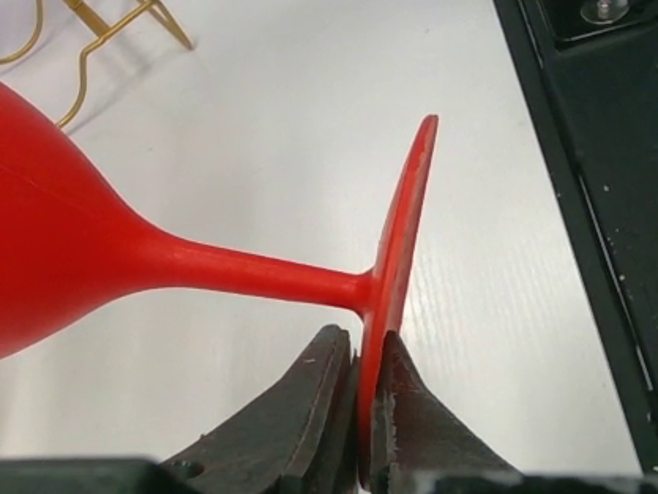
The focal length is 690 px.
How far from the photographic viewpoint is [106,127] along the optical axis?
21.82 inches

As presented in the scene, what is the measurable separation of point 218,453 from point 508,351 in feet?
0.891

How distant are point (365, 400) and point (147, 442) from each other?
0.296 meters

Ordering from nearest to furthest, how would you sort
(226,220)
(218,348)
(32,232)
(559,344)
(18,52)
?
(32,232) → (559,344) → (218,348) → (226,220) → (18,52)

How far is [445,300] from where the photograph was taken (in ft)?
1.178

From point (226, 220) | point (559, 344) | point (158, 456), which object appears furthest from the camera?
point (226, 220)

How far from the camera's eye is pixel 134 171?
50.9cm

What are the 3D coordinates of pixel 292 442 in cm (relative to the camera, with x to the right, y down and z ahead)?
(-0.4, 2.4, 8.5)

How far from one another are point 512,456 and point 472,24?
1.013 ft

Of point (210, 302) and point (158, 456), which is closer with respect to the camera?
point (158, 456)

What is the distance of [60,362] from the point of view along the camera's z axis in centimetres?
42.8

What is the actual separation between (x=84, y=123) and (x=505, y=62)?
1.096 ft

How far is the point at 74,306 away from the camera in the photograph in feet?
0.426

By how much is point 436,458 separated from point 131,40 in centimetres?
60.4

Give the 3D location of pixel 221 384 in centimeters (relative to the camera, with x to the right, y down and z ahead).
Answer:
(-5.8, 7.5, 37.8)

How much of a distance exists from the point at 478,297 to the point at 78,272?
0.261 m

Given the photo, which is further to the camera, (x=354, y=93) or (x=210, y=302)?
(x=354, y=93)

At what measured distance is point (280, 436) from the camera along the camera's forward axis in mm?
87

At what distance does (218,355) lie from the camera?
1.279 ft

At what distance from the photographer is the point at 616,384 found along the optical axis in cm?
30.2

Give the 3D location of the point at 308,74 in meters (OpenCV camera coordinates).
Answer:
(-0.014, -0.126, 0.507)

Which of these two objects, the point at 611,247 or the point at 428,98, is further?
the point at 428,98

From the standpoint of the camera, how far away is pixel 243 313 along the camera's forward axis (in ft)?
1.313
